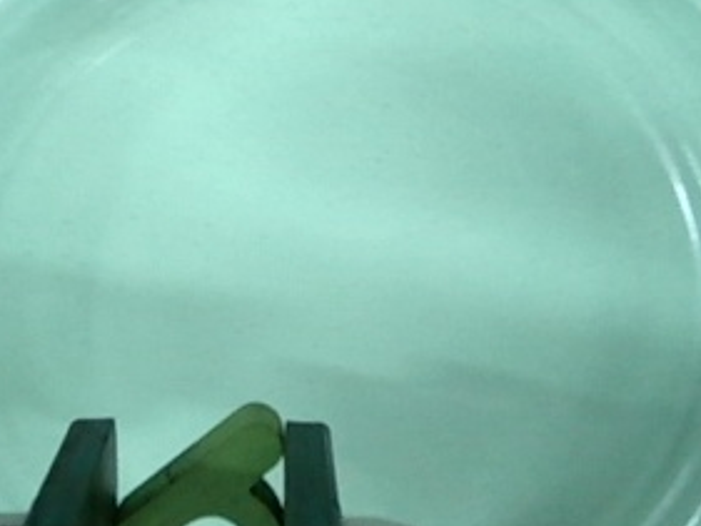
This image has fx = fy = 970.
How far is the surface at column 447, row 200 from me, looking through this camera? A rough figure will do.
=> roughly 21 cm
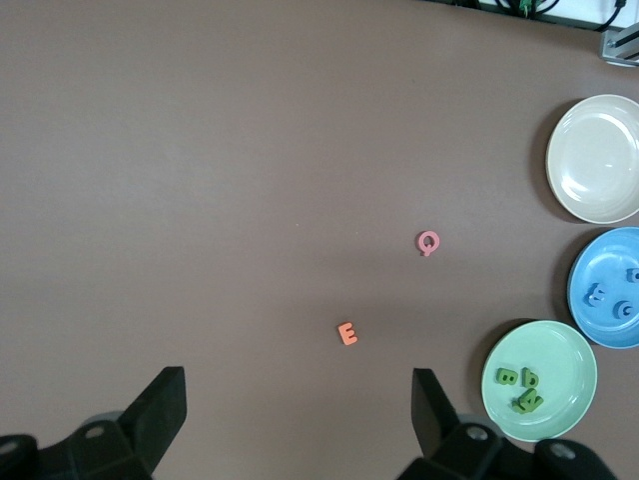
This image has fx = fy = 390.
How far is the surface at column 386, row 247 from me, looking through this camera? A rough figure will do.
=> roughly 59 cm
